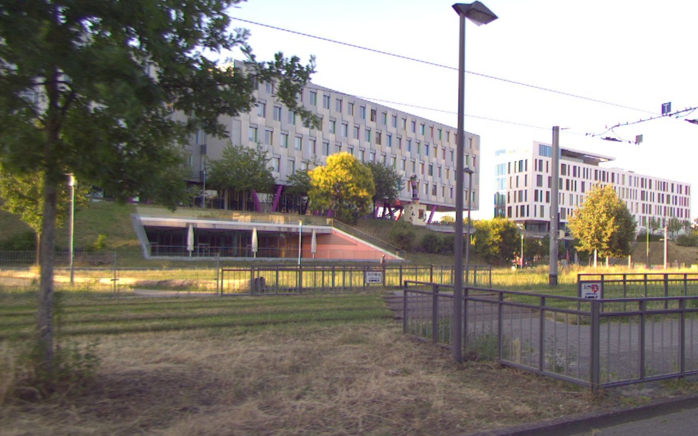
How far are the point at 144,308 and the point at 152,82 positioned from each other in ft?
24.5

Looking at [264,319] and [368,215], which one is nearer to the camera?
[264,319]

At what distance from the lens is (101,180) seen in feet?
19.6

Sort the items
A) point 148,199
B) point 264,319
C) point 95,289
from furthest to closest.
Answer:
point 95,289
point 264,319
point 148,199

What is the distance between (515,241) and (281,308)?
215ft

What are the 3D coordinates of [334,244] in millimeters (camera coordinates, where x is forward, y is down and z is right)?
(68768, 3365, -1701)

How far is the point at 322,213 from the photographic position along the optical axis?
72195mm

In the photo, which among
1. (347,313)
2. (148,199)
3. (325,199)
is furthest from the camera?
(325,199)

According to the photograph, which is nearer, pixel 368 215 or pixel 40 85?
pixel 40 85

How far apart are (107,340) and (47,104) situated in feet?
11.4

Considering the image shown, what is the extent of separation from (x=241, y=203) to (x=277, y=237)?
781 cm

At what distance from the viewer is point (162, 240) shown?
62.3m

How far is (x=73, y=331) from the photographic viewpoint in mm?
8126

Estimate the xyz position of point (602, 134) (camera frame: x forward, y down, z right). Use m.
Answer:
(19.05, -2.95, 9.30)

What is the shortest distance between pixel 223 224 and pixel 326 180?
533 inches

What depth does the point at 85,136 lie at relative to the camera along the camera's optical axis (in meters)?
5.41

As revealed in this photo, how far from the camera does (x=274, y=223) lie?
65.4m

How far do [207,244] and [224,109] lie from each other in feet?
202

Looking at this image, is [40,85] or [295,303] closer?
[40,85]

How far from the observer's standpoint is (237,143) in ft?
238

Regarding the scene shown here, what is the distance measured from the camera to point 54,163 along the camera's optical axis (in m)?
5.08

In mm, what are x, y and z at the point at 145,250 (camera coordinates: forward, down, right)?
(51029, 2984, -18499)

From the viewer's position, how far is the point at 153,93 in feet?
15.7
